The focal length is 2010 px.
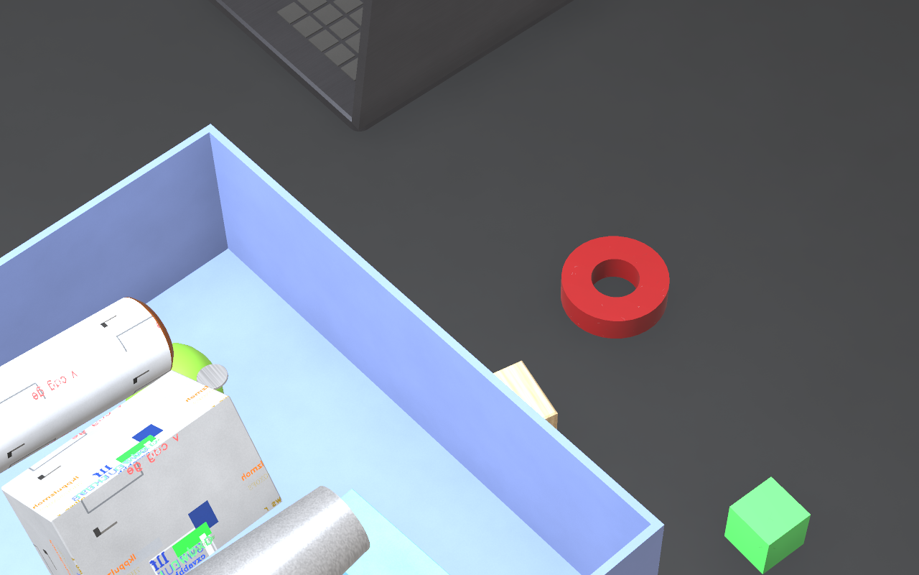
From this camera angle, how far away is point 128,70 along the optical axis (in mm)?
1469

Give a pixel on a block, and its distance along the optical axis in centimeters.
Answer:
[767,525], 118.9 centimeters

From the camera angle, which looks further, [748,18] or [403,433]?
[748,18]

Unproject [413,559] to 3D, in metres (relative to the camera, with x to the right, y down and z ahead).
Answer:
(-0.026, 0.157, 1.164)

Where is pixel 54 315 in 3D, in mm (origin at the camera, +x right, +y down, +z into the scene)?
(-257, 17, 1272)

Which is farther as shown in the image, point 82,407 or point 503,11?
point 503,11

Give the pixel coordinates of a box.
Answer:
(146, 486)

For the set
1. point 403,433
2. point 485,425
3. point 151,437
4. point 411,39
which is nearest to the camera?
point 151,437

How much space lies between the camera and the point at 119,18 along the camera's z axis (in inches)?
59.16

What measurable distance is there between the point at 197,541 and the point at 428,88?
45.3 cm

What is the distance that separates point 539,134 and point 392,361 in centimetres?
25.6

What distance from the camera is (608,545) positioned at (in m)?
1.150

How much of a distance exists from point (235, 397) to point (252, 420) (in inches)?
0.87

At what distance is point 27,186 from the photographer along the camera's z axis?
1.402m

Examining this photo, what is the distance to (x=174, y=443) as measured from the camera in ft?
3.606

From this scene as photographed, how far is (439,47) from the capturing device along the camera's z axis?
1.410 meters

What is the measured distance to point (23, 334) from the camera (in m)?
1.262

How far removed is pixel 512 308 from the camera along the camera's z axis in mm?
1332

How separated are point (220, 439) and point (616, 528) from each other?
227 mm
